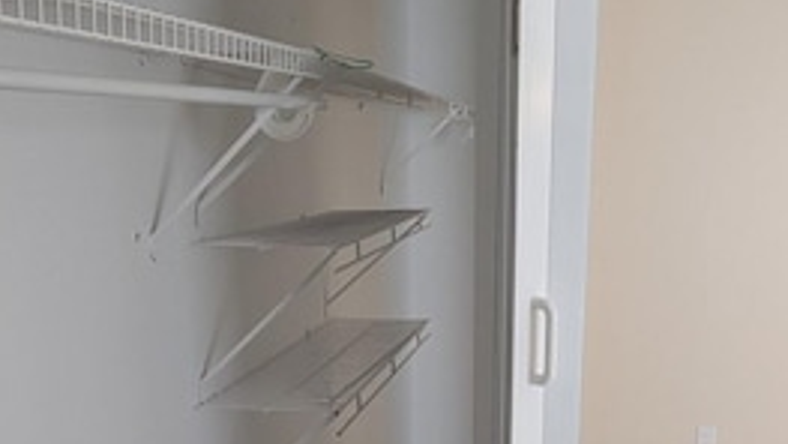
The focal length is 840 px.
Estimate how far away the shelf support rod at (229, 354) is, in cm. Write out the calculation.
Edge pixels: (199, 376), (331, 251)
True size ≈ 35.8 cm
Apparent size = √((331 - 199)² + (376 - 251)²) = 182 px
Distance from the camera = focal length · true size / apparent size = 840 · 35.8 / 182 = 165.2 cm
